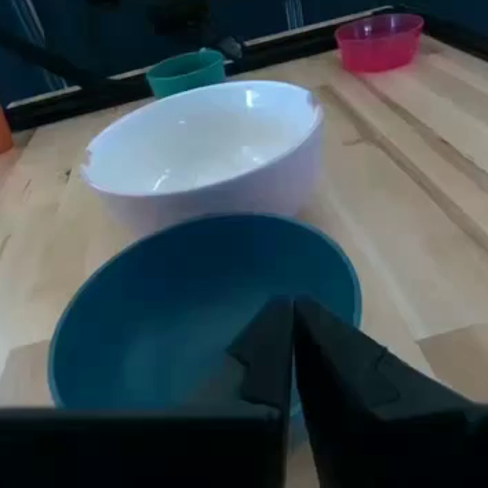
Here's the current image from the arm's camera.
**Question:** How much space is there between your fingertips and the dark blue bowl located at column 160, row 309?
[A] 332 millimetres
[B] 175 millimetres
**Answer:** [B]

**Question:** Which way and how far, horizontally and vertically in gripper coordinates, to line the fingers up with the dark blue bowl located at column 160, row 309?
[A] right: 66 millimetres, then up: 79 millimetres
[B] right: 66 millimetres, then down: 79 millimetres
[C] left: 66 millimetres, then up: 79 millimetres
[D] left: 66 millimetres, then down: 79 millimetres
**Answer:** [D]

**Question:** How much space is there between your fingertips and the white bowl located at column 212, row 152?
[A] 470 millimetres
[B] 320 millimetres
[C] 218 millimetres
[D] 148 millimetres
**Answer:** [B]

